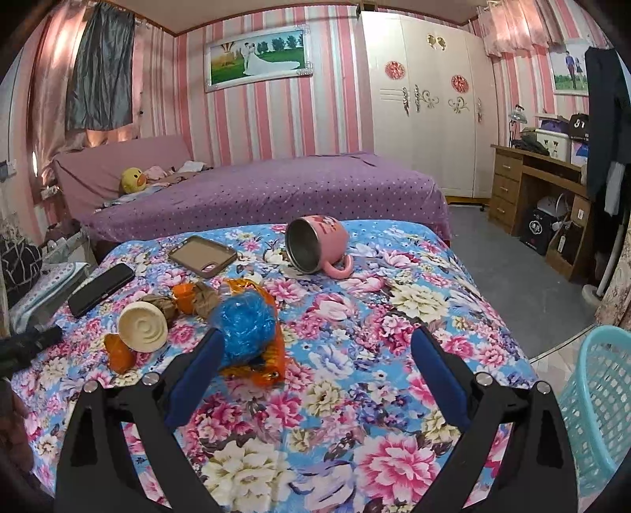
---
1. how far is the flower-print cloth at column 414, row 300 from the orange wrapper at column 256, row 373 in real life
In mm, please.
Roughly 184 millimetres.
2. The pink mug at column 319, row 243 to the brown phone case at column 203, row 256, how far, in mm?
About 218 millimetres, straight-line.
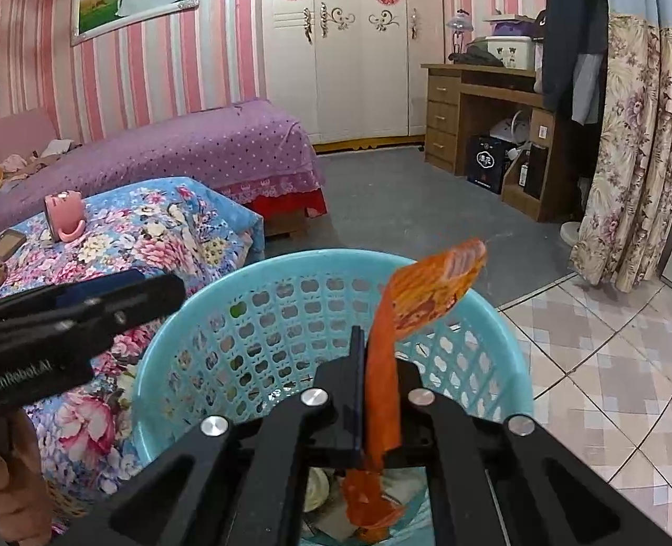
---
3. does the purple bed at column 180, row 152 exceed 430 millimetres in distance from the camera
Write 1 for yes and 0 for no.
1
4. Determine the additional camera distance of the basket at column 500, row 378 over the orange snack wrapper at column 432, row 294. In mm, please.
53 millimetres more distance.
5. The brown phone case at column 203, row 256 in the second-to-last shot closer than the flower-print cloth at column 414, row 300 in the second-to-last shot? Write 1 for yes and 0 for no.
0
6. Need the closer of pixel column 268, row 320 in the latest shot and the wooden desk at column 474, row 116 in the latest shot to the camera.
pixel column 268, row 320 in the latest shot
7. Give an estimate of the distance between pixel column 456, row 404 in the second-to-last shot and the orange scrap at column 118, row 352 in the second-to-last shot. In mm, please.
Around 287 millimetres.
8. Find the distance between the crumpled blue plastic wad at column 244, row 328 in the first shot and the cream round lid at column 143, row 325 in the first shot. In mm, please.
I'd say 133 millimetres.
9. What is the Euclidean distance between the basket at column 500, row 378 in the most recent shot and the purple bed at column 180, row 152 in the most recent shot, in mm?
Somewhere around 1138 millimetres.
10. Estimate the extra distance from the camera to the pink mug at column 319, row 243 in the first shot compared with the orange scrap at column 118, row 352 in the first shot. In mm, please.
The pink mug at column 319, row 243 in the first shot is 125 millimetres farther back.
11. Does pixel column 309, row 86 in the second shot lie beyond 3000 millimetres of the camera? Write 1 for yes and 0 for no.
0
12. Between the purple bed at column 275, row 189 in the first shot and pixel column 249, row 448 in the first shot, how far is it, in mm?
Somewhere around 987 millimetres.
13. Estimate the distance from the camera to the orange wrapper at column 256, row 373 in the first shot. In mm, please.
188 millimetres.
